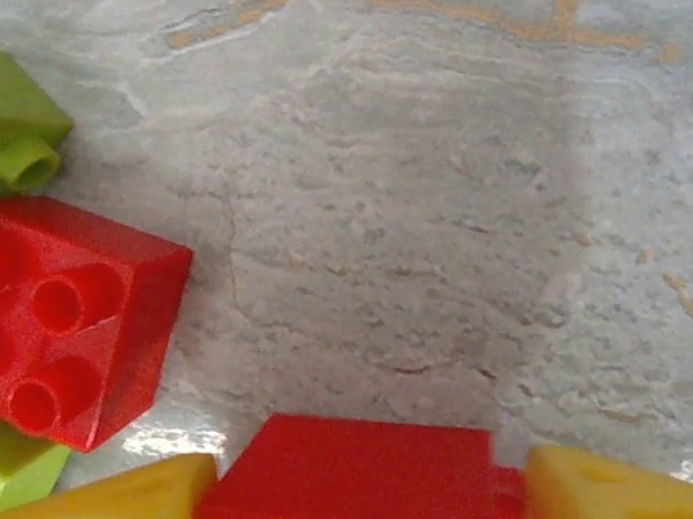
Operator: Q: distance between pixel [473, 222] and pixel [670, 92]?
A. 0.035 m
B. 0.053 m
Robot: A
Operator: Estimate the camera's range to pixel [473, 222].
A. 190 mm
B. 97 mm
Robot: B
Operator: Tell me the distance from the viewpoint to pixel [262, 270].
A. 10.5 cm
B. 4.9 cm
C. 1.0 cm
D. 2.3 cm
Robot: A
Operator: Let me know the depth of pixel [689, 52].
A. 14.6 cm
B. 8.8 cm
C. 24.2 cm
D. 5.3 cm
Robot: B
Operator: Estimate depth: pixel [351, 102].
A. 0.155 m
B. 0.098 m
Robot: B
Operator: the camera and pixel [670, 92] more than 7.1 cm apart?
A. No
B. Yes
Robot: B
